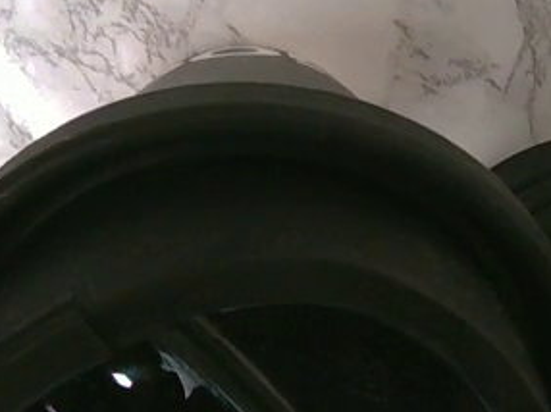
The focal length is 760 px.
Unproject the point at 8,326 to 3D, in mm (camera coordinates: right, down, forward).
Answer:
(-25, 11, 72)

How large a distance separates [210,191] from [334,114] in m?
0.015

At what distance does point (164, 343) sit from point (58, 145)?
24 millimetres

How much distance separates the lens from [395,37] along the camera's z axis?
186 millimetres

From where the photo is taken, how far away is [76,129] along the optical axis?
3.21 inches

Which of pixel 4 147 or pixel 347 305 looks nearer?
pixel 347 305

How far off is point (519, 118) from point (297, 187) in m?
0.131

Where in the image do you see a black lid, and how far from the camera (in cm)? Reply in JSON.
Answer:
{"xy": [236, 362], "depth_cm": 7.6}

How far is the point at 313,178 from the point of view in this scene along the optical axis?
8.1cm

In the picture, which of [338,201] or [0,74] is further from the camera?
[0,74]

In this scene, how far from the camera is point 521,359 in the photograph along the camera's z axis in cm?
7.9

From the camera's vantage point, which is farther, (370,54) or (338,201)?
(370,54)

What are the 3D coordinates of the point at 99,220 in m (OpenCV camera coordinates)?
(-0.019, 0.001, 0.079)

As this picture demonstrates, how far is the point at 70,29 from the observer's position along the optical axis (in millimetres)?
184

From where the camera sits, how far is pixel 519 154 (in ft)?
0.643

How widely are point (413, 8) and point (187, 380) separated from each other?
0.131 meters

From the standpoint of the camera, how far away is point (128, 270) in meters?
0.071

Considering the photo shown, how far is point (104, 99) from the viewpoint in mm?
192
